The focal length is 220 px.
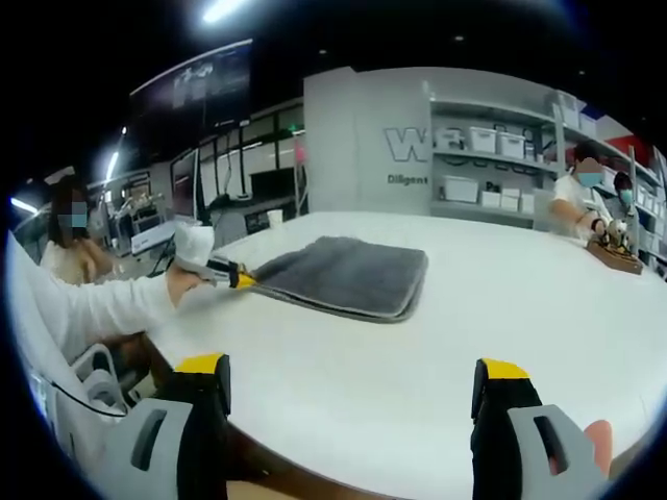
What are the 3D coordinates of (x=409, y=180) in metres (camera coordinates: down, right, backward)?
(-1.024, 0.820, -2.630)

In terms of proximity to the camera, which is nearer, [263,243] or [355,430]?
[355,430]

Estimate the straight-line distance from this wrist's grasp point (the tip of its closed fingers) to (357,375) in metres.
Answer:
0.147

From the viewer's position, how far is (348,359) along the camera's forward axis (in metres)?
0.271

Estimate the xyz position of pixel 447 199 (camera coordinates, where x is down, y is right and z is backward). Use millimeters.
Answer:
(-678, 1139, -2209)

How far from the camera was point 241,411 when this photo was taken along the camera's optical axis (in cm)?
18.6

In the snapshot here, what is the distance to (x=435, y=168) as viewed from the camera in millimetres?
2427

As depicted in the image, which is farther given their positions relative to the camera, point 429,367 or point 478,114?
point 478,114

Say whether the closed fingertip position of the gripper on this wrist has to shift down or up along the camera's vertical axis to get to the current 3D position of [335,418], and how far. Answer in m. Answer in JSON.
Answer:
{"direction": "down", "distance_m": 0.111}

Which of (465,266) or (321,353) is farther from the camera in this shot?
(465,266)

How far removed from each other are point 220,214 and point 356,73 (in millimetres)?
2606

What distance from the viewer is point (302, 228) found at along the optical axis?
984 millimetres

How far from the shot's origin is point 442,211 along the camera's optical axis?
2.503m

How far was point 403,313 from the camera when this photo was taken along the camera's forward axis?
13.79 inches

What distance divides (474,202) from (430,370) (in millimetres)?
2428

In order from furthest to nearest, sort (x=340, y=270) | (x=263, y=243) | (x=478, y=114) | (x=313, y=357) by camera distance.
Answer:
(x=478, y=114), (x=263, y=243), (x=340, y=270), (x=313, y=357)

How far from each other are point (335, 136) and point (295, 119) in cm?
109.9

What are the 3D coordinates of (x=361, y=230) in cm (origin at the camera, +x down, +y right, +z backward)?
(-12.1, 6.5, -90.0)

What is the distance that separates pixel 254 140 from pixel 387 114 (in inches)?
103.38

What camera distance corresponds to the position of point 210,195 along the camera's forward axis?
4.421 m

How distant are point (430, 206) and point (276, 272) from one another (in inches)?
77.78

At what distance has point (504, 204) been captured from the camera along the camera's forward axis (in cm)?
194.1

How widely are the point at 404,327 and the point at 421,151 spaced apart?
106.91 inches

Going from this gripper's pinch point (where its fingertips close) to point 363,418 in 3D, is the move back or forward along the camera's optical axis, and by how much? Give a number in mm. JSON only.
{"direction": "forward", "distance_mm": 59}

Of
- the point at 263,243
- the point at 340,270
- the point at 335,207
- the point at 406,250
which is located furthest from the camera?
the point at 335,207

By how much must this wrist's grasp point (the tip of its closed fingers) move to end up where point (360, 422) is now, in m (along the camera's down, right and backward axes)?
(0.112, 0.004, -0.055)

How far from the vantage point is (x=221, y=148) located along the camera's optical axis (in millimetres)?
3837
